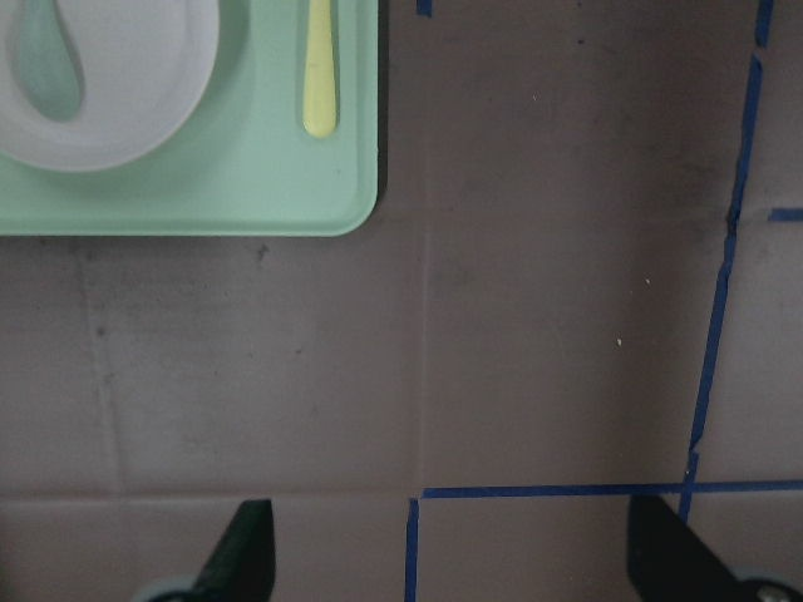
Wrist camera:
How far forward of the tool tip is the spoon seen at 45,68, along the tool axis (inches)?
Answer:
It's 9.5 inches.
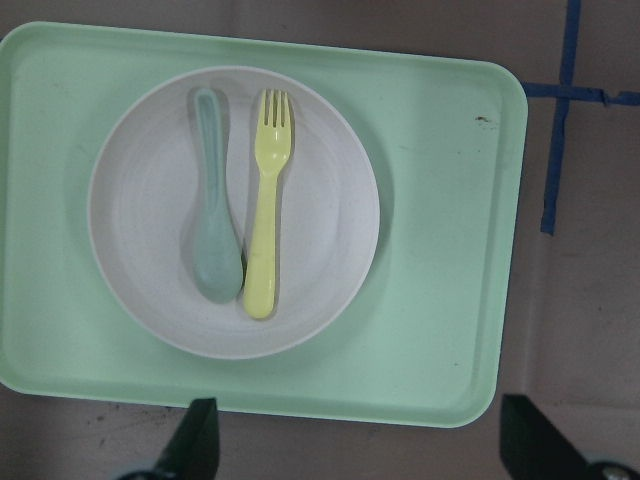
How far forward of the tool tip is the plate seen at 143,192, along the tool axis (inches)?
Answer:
It's 7.1 inches.
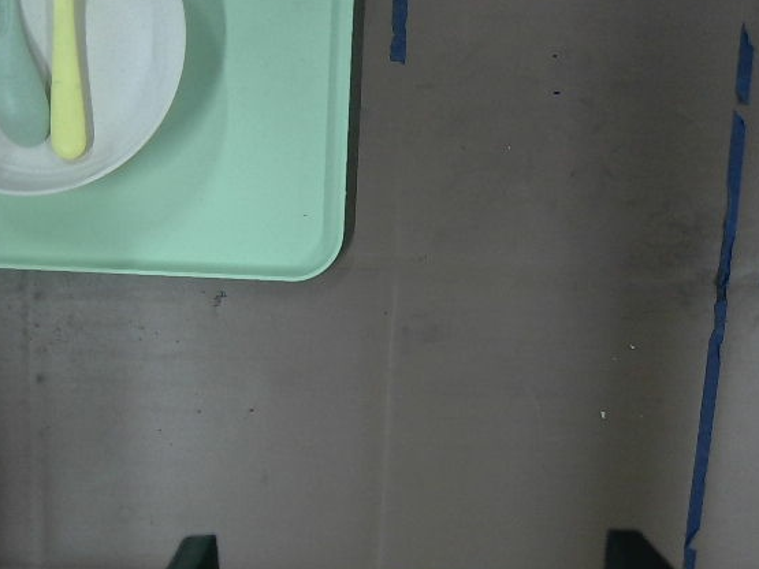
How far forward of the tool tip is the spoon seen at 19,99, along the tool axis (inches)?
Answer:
It's 10.7 inches.
